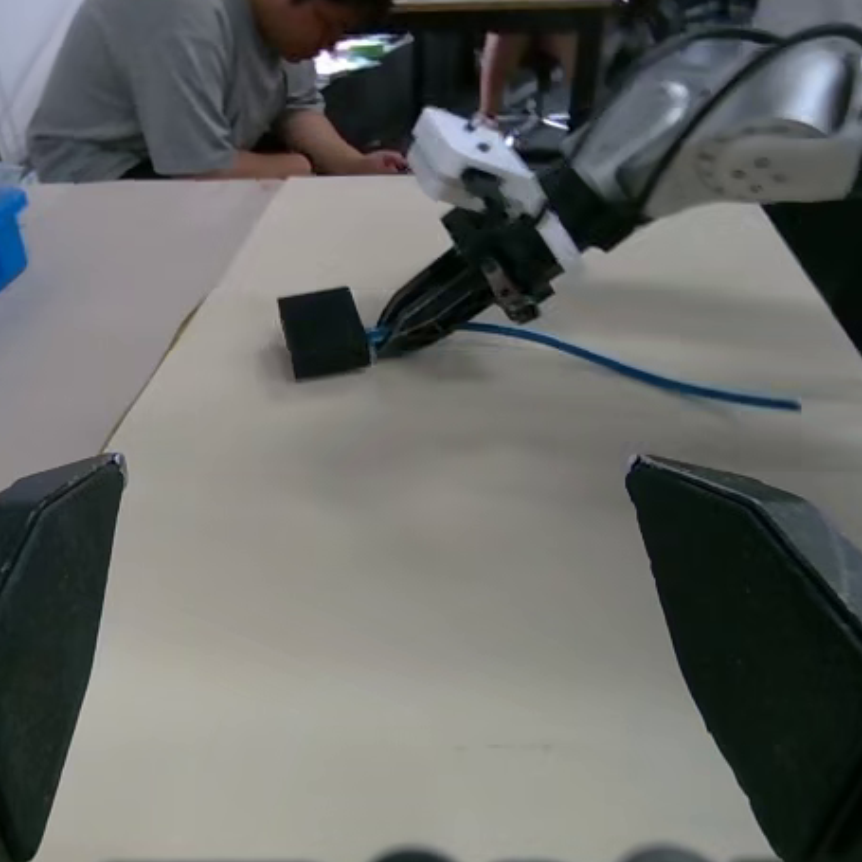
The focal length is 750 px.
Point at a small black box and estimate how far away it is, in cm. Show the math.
Position in the image: (323, 326)
Edges: (287, 340), (363, 325)
Size in pixels = sqrt((363 - 287)**2 + (340 - 325)**2) = 77 px
Physical size ~ 4.4 cm
Depth = focal length * physical size / size in pixels = 750 * 4.4 / 77 = 42.9 cm
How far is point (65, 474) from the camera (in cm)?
8.9
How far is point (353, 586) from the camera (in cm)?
29.6
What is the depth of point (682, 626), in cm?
8.9
